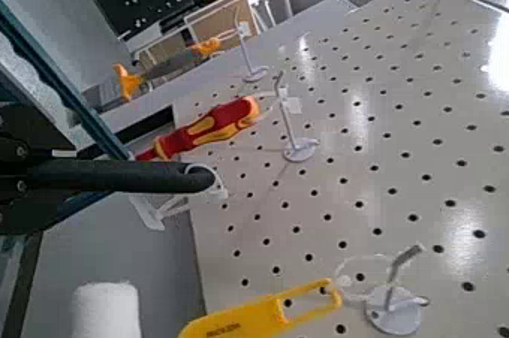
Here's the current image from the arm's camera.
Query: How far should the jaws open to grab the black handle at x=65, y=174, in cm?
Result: 1.2 cm
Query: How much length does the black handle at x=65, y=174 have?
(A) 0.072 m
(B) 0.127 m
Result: (A) 0.072 m
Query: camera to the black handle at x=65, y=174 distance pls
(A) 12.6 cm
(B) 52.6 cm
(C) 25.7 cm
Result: (A) 12.6 cm
